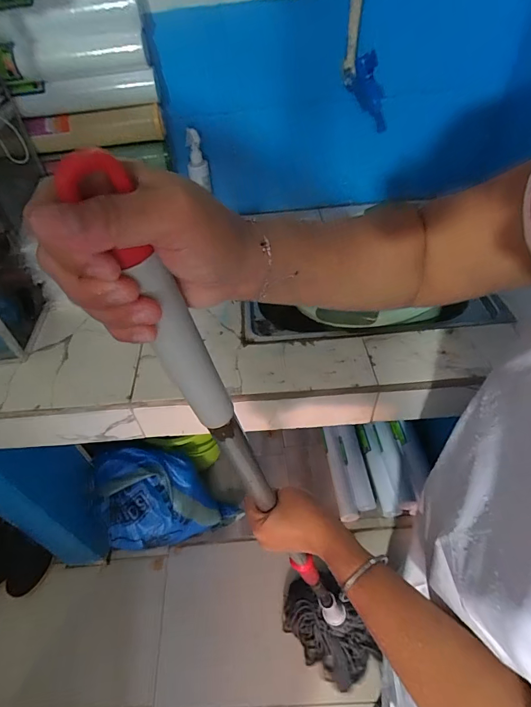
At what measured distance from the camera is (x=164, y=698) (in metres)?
0.99

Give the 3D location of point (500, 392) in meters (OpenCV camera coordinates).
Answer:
(0.172, 0.029, 0.295)

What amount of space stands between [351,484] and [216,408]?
1.17 m

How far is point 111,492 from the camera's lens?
3.332ft

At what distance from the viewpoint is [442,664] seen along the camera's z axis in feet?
1.02

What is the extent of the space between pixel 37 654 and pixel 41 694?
0.10 metres

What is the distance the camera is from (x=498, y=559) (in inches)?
8.98

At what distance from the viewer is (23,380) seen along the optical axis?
63.8cm

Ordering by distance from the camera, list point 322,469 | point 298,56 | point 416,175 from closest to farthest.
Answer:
1. point 298,56
2. point 416,175
3. point 322,469

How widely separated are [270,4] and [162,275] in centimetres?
76.6

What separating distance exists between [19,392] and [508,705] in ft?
2.31

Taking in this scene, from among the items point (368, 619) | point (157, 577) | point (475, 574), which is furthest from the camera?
point (157, 577)

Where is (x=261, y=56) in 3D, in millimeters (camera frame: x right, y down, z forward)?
(-10, -575, 752)

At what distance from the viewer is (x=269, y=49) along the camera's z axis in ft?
2.44

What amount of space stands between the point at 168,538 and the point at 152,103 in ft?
3.51

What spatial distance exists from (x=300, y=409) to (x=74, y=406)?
37.5cm

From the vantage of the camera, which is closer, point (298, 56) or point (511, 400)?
point (511, 400)

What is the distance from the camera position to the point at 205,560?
1.22 metres

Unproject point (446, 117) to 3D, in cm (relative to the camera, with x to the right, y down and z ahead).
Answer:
(40.9, -53.8, 90.8)

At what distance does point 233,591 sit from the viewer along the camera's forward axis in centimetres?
117.2

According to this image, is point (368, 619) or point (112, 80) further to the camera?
point (112, 80)

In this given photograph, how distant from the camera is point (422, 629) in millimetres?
329

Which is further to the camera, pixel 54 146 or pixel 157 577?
pixel 157 577
